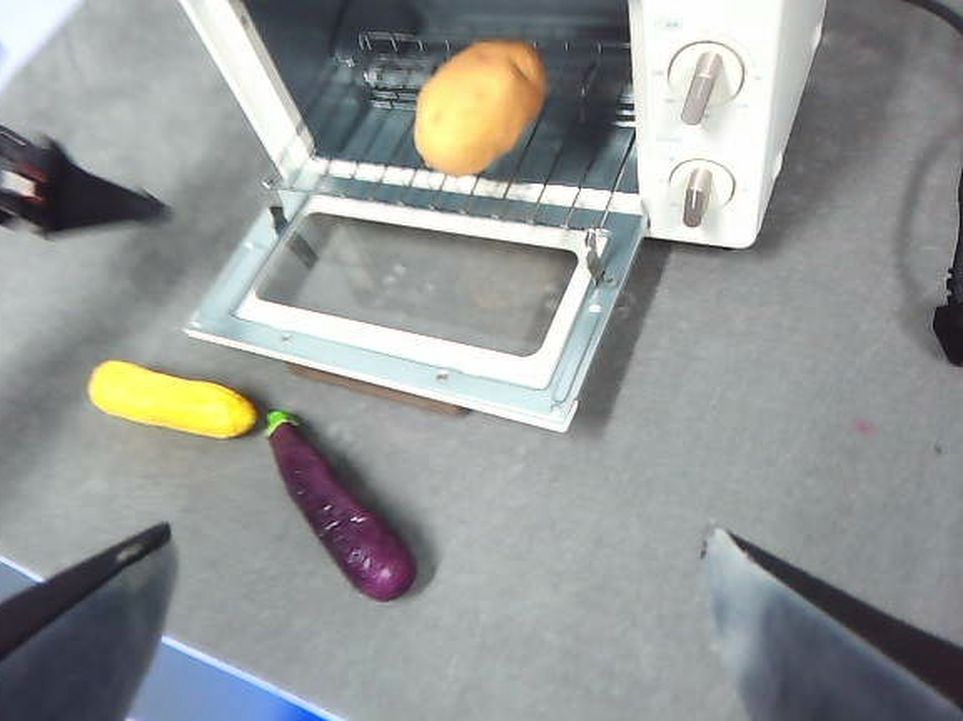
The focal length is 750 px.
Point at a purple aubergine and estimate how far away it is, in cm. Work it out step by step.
Position in the image: (337, 511)
Edges: (308, 526), (351, 491)
Size in the image = sqrt((351 - 308)^2 + (526 - 491)^2) = 55 px
Real size: about 3.3 cm
Distance = focal length * real size / size in the image = 750 * 3.3 / 55 = 45.0 cm
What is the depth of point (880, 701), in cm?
8.8
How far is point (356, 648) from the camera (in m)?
0.434
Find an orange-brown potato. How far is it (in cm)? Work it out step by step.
Position in the image: (479, 107)
Edges: (418, 151), (541, 59)
Size in the image = sqrt((541 - 418)^2 + (151 - 59)^2) = 154 px
Real size: about 9.1 cm
Distance = focal length * real size / size in the image = 750 * 9.1 / 154 = 44.3 cm
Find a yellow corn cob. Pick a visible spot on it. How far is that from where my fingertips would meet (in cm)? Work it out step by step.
Where the fingertips would meet: at (441, 543), depth: about 13.4 cm
Yellow corn cob: at (171, 403), depth: about 52.4 cm
Ahead = object depth - fingertip depth = 52.4 - 13.4 = 39.0 cm
Right of the fingertips: about -18.8 cm
Down from the fingertips: about -2.2 cm
Distance = sqrt(ahead^2 + right^2 + down^2) = sqrt(39.0^2 + (-18.8)^2 + (-2.2)^2) = 43.4 cm
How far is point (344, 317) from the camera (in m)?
0.568
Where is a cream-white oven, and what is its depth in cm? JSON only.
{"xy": [755, 167], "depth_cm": 41.8}
